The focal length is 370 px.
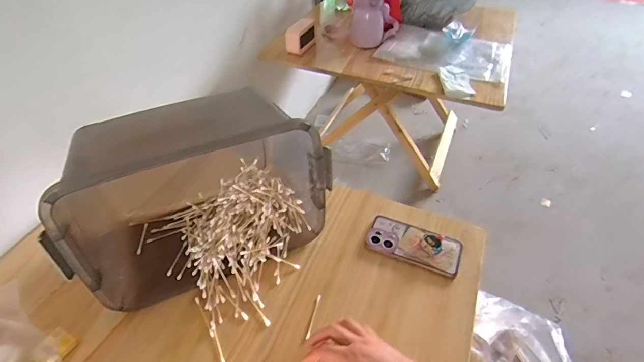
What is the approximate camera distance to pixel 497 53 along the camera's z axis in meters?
1.29

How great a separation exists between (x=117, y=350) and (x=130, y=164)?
0.27m

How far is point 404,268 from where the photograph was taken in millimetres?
641

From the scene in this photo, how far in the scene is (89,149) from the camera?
0.52 metres

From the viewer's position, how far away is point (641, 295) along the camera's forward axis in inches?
49.10

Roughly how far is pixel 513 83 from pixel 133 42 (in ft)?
6.81

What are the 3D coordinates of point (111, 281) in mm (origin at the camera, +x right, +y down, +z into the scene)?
(-328, 156, 581)

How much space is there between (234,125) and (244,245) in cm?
20.4

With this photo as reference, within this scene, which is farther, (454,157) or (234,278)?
(454,157)

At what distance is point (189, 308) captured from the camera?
579 millimetres

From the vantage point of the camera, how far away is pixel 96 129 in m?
0.56

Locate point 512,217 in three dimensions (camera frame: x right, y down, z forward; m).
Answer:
(0.824, 0.157, 1.615)

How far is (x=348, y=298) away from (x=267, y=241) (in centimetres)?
16.4

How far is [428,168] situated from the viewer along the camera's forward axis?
150.2 cm

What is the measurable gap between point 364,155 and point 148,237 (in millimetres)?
1288

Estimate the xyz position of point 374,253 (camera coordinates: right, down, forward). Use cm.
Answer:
(9.2, 12.9, 66.0)

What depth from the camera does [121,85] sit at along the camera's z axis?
815mm

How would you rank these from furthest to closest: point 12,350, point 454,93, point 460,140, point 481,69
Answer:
point 460,140
point 481,69
point 454,93
point 12,350

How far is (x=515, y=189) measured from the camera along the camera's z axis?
1.62m

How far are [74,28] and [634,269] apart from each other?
173.4cm

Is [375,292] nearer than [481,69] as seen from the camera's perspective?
Yes

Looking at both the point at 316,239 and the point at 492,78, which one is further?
the point at 492,78

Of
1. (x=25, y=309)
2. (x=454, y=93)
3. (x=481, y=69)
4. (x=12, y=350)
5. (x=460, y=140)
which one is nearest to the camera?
(x=12, y=350)
